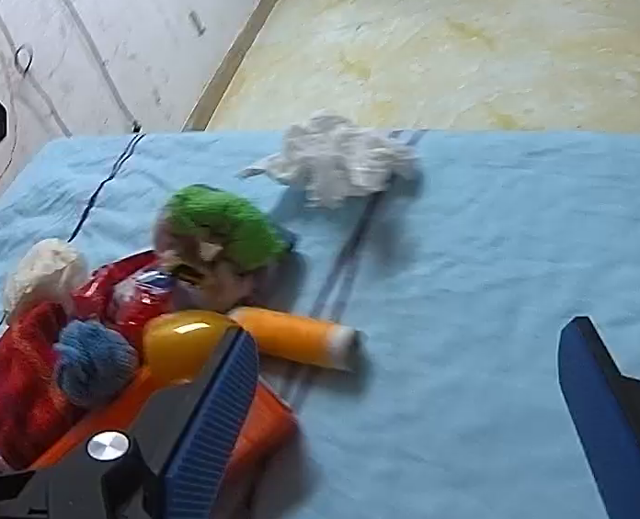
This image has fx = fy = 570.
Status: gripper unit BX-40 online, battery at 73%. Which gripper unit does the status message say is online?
BX-40
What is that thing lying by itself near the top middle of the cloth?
It's a crumpled piece of white, tissue-like material.
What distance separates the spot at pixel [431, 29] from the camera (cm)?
186.5 centimeters
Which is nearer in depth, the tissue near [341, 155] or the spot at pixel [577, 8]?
the tissue near [341, 155]
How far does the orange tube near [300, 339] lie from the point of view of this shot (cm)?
21.2 centimeters
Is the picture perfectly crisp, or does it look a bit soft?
A bit soft and blurry.
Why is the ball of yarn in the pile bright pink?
It isn't pink; it's blue.
